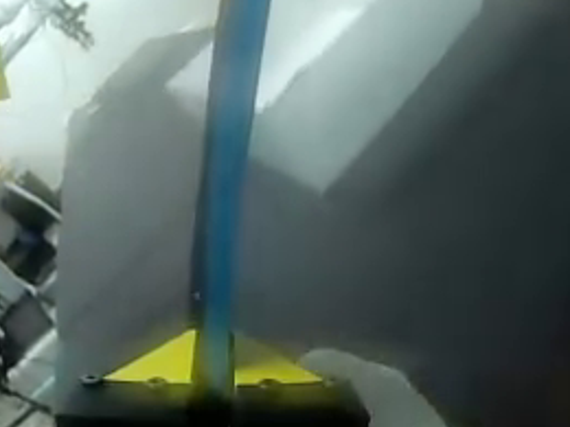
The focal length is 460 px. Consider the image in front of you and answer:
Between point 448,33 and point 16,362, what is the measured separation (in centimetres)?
203.6

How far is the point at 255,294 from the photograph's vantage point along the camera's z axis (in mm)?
388

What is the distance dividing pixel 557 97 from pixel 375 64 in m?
0.172

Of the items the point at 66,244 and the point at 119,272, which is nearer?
the point at 119,272

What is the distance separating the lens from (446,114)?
378 millimetres

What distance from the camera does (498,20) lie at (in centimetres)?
40.7

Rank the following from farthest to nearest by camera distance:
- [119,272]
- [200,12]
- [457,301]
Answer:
[200,12], [119,272], [457,301]

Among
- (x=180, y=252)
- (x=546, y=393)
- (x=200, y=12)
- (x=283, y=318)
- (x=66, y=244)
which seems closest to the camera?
(x=546, y=393)

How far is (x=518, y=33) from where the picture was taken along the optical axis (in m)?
0.376

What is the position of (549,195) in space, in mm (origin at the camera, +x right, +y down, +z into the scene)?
(170, -7, 261)

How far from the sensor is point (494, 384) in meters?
0.213

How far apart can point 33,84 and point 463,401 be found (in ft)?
15.173

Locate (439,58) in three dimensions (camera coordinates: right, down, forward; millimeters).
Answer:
(161, -153, 435)

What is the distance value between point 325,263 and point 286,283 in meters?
0.038

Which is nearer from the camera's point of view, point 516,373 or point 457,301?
point 516,373

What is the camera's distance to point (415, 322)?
0.273m

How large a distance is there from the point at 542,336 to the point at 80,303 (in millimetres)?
584

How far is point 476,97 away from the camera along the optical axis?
1.195ft

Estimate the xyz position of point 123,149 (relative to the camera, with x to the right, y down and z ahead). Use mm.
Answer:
(-371, -144, 1018)

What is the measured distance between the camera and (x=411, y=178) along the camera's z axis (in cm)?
36.0

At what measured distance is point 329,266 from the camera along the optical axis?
355mm

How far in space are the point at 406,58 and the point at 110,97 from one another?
164.0cm

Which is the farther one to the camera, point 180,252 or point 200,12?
point 200,12
